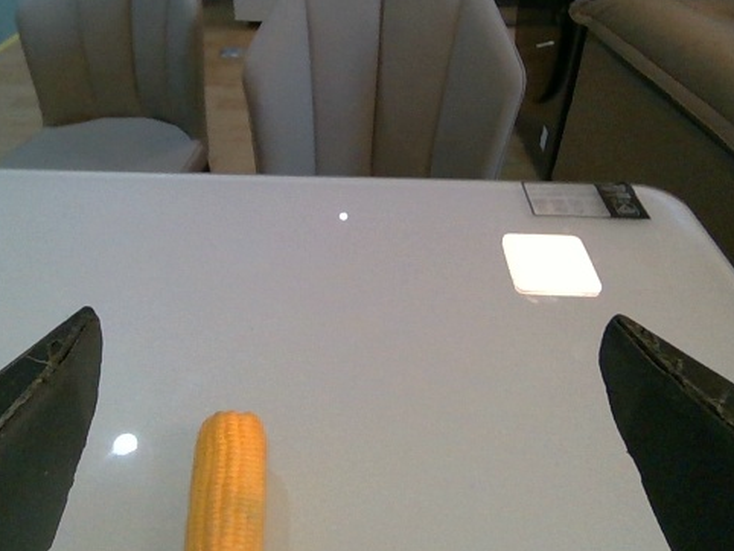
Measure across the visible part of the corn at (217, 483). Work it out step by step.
True size ≈ 5.0 cm
Edges: (190, 482), (266, 485)
Apparent size = √((266 - 190)² + (485 - 482)²) = 76 px
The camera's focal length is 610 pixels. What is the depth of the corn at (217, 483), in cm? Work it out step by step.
Distance = focal length × true size / apparent size = 610 × 5.0 / 76 = 40.1 cm
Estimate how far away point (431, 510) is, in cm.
43.0
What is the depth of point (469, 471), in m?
0.460
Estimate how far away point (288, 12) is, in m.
1.020
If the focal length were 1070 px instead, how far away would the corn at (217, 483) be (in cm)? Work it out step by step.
Distance = focal length × true size / apparent size = 1070 × 5.0 / 76 = 70.4 cm
